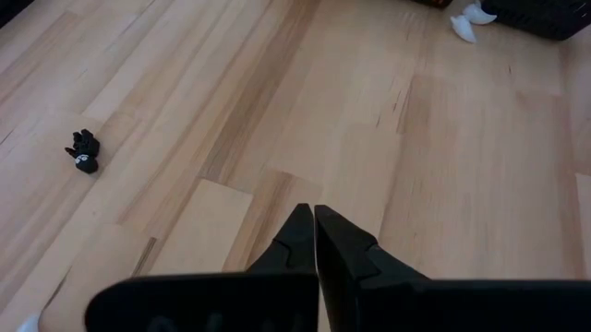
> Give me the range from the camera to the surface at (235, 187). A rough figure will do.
9 inches.
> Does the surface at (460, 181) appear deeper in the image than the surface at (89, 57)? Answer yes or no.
No.
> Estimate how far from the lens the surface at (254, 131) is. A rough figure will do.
10 inches.
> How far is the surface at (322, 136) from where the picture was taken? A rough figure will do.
10 inches.
